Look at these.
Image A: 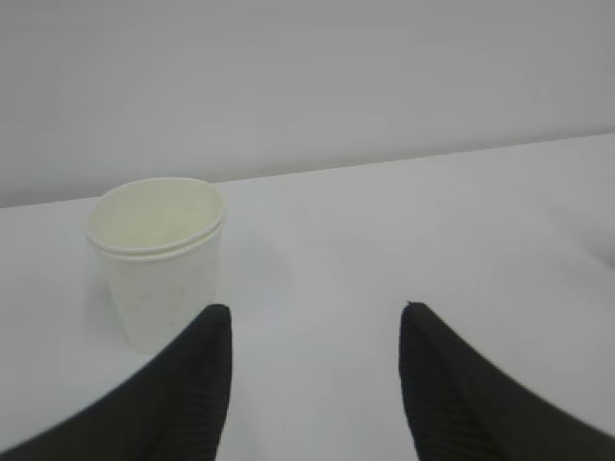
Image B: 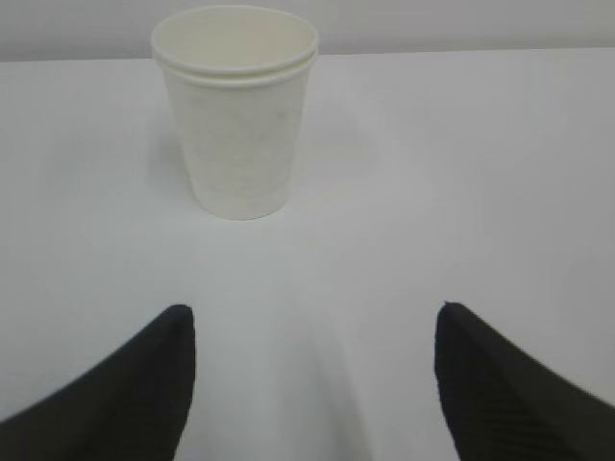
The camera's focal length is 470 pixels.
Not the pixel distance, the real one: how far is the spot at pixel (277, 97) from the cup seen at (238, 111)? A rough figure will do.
2 centimetres.
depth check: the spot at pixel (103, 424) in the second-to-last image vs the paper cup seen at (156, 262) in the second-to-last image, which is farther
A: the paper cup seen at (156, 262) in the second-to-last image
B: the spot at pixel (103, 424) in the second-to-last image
A
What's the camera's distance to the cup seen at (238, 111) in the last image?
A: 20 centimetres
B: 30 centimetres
A
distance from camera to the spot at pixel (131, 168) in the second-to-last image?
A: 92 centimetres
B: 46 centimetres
B
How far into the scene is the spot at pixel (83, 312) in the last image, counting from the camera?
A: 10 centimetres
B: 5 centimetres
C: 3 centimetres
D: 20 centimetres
D
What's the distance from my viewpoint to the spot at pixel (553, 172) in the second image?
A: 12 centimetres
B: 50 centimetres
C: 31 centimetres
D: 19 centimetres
C
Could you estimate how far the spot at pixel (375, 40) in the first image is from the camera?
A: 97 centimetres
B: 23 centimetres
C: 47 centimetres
C
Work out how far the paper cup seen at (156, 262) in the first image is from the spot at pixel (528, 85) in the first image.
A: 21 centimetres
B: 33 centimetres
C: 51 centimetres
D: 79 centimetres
C
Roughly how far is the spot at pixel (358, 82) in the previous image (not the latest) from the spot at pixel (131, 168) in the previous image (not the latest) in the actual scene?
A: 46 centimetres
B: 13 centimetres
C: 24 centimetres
C
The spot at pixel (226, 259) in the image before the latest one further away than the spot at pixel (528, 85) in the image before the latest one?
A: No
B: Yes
A
